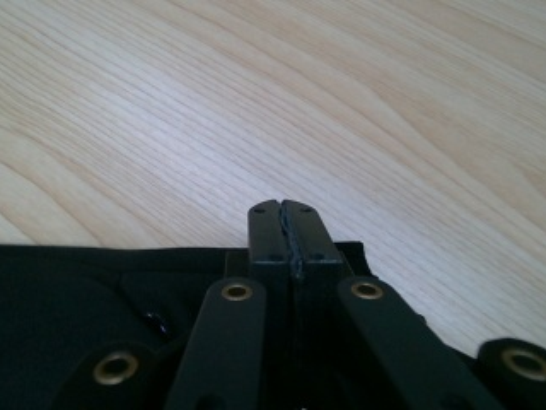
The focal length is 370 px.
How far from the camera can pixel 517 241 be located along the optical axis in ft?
0.437

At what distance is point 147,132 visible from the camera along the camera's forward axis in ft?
0.447

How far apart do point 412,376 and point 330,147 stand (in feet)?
0.330

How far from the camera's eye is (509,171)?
0.474 feet

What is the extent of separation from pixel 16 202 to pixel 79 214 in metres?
0.023

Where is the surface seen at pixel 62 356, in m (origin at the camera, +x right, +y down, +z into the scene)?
(-0.048, 0.034, 0.081)

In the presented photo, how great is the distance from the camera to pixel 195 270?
9.7cm

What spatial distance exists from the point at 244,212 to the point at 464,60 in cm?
12.1

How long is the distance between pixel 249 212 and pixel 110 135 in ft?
0.240

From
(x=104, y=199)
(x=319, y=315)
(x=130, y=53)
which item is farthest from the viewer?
(x=130, y=53)

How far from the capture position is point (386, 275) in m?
0.123

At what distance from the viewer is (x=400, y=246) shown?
12.7cm

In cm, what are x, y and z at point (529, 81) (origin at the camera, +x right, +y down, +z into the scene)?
(10.9, -5.3, 16.5)

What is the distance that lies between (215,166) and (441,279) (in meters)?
0.085

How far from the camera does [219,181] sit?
0.429ft

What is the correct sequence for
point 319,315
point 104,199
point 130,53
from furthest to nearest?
point 130,53 > point 104,199 > point 319,315

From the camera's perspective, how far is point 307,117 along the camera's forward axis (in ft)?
0.480

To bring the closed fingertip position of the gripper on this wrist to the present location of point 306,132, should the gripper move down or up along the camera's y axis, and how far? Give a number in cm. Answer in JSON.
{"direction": "up", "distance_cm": 3.4}

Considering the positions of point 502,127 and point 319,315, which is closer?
point 319,315

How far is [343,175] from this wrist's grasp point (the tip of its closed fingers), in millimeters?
38

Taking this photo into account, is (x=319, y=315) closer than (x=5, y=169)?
Yes

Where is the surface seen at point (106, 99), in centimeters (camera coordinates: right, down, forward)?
(-6.5, -4.1, 14.1)

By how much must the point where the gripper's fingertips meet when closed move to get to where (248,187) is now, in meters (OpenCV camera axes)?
(-0.010, -0.013, 0.018)

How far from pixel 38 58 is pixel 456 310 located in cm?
18.3

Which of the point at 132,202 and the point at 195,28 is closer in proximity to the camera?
the point at 132,202

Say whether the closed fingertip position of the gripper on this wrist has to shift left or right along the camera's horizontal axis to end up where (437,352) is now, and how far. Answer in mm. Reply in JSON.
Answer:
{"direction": "right", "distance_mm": 23}

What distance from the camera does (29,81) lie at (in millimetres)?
142
